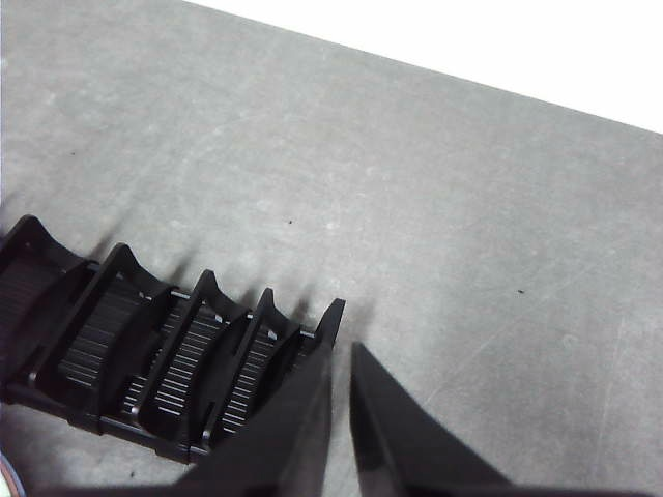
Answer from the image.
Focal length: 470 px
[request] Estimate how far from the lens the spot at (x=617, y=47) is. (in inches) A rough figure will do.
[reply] It's about 21 in away.
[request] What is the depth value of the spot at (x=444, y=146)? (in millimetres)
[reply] I'd estimate 528 mm.
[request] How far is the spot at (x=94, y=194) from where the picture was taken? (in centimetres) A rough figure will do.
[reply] The spot at (x=94, y=194) sits about 44 cm away.
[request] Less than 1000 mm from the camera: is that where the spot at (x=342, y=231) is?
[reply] yes
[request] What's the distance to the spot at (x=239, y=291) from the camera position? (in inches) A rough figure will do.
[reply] I'd estimate 16 in.
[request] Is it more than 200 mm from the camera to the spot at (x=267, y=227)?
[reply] yes
